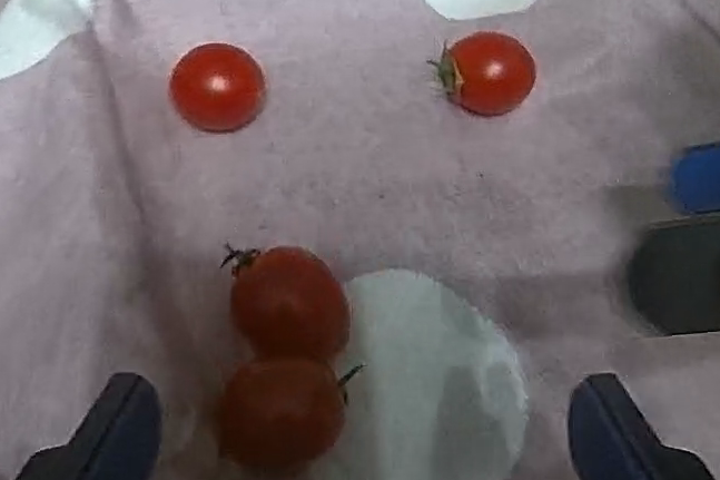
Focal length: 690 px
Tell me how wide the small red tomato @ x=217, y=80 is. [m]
0.030
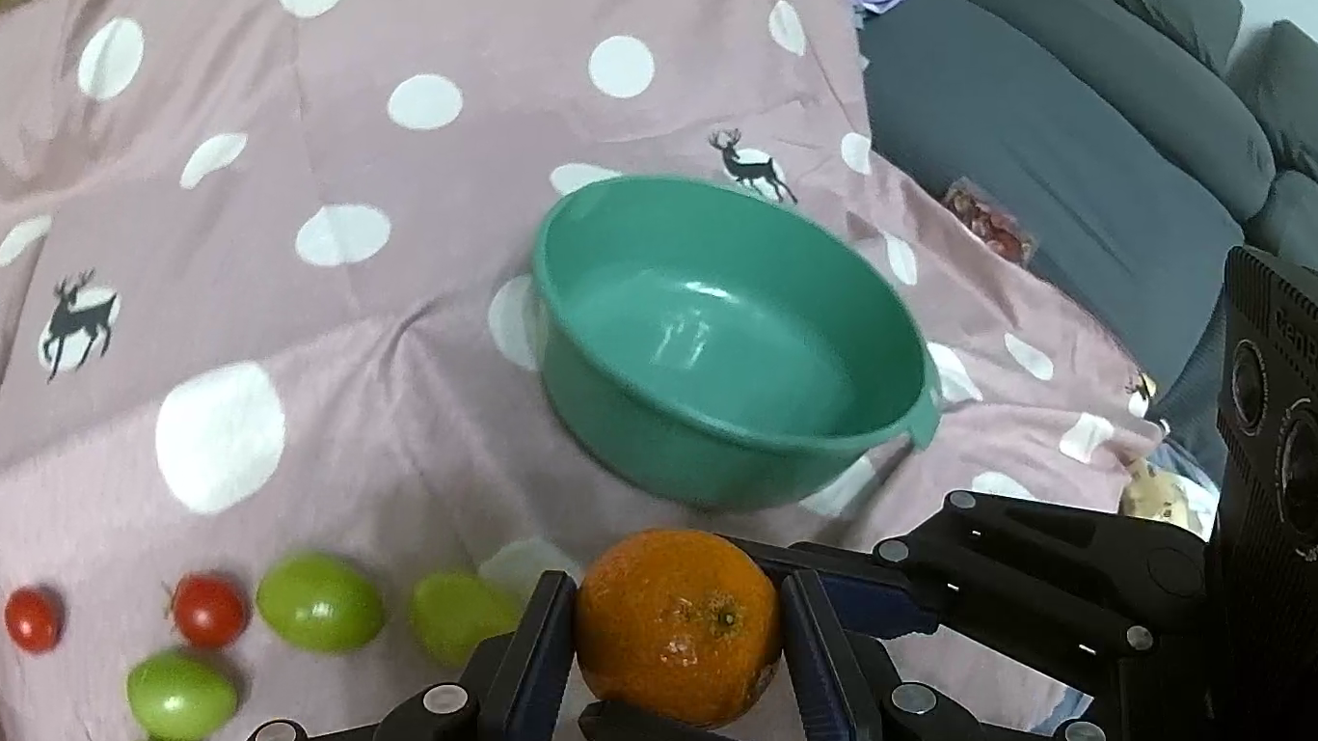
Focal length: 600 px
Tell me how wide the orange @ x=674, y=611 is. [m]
0.039
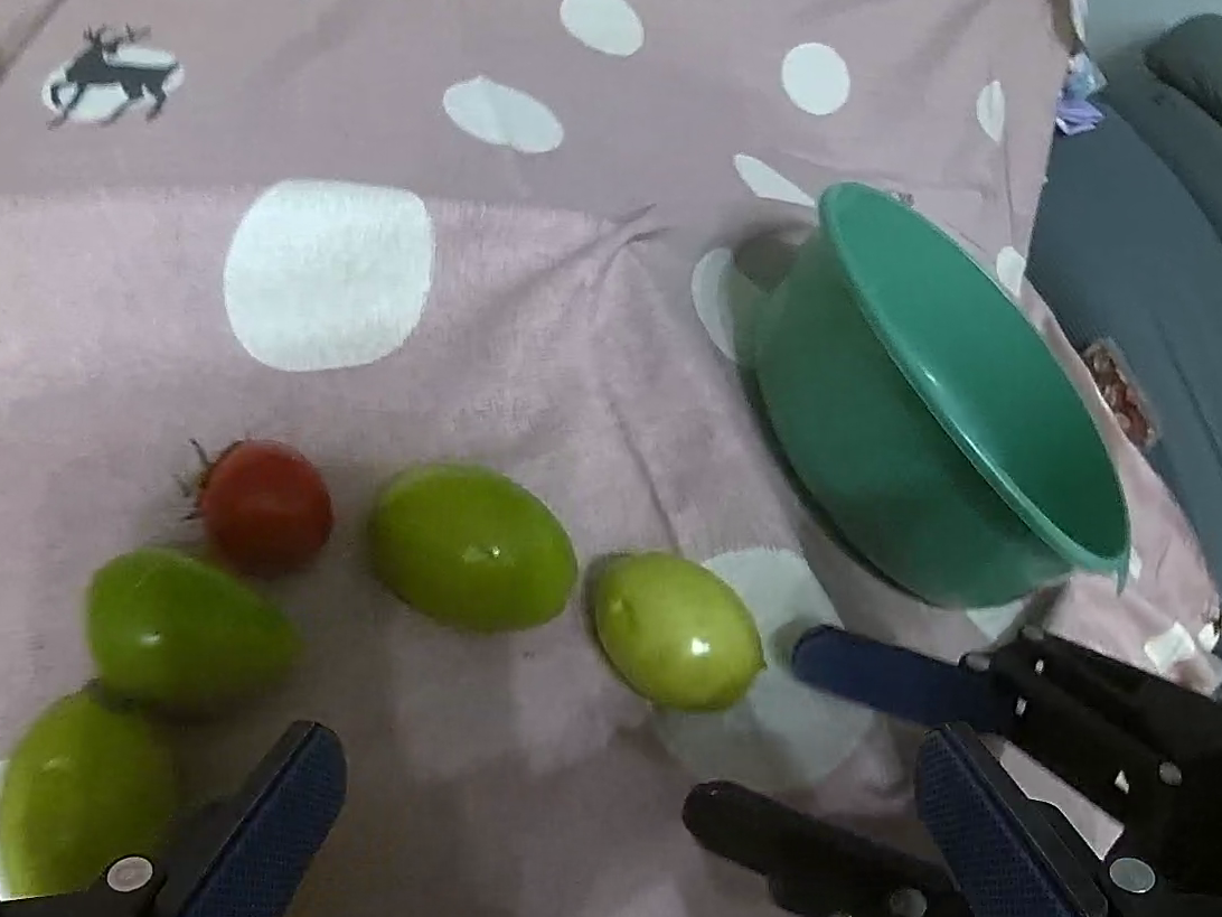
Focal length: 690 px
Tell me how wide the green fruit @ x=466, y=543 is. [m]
0.050
